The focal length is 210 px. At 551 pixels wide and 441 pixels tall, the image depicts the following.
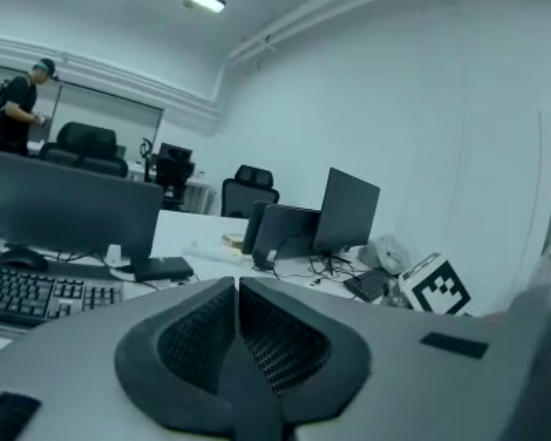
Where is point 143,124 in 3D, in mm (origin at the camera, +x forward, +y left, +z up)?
(2810, 2221, 1587)

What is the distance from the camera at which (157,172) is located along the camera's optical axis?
2.43 m

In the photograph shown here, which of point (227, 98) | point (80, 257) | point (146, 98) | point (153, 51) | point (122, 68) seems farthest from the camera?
point (227, 98)

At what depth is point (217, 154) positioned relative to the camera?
3377 mm

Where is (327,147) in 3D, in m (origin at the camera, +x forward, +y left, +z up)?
(1.858, -0.501, 0.659)

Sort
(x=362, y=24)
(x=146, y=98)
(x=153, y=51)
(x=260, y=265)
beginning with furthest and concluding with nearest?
1. (x=146, y=98)
2. (x=153, y=51)
3. (x=362, y=24)
4. (x=260, y=265)

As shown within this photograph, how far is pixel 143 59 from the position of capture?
6.977 ft

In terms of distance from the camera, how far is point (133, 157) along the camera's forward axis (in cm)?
289.9

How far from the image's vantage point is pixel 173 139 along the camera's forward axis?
10.307ft

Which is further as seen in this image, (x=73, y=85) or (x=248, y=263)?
(x=73, y=85)

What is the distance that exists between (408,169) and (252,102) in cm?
235.9

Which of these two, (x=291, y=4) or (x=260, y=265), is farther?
(x=291, y=4)

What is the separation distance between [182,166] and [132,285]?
94.84 inches

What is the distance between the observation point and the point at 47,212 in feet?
1.18

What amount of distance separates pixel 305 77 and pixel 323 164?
3.657 ft

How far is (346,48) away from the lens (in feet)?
5.42

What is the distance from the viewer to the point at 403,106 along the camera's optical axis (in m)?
1.35

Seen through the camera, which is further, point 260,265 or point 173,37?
point 173,37

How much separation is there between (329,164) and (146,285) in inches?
68.03

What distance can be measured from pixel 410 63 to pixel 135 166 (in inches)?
136.53

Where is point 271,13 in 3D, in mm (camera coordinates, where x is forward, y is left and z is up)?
(1988, -73, 2779)

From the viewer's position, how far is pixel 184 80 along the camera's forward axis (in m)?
2.65

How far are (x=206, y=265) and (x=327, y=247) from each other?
1.815 feet
